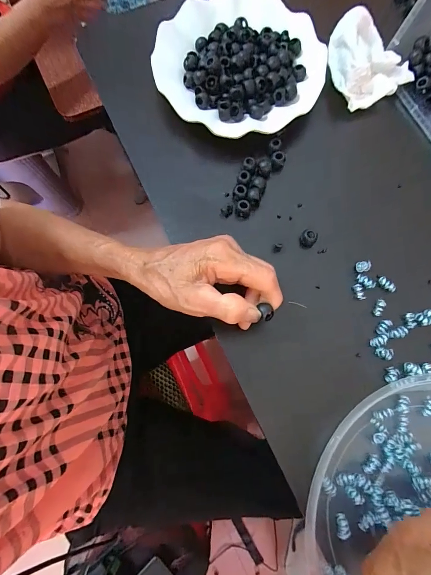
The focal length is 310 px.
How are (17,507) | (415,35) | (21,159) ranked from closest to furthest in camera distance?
(17,507), (415,35), (21,159)

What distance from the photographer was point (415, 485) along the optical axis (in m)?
0.25

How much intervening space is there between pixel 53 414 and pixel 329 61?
43.7cm

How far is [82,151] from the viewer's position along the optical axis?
1.38m

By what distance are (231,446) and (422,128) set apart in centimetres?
48.8

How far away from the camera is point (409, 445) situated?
0.854 feet

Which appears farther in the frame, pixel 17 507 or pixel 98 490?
pixel 98 490

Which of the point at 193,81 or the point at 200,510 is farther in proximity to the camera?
the point at 200,510

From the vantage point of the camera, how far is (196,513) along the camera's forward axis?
465 mm

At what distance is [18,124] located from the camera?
2.563 ft

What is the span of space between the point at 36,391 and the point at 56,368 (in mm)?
32

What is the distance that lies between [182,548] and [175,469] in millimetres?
268

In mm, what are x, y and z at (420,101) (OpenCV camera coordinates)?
(221, -200, 341)

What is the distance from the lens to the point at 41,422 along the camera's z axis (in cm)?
24.7

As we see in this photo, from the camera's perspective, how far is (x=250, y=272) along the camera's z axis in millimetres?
241

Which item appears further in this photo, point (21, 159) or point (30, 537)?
point (21, 159)

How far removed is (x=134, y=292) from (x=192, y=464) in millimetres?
273

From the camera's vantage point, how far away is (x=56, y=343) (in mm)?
268

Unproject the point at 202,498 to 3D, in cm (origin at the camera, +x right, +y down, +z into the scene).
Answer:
(-1.9, 31.4, 46.1)

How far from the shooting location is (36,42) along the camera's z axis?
0.58m

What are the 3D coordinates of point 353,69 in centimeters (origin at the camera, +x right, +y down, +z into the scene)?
(14.1, -22.2, 32.3)

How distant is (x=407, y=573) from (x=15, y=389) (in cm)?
27.6

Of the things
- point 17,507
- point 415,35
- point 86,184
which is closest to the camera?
point 17,507
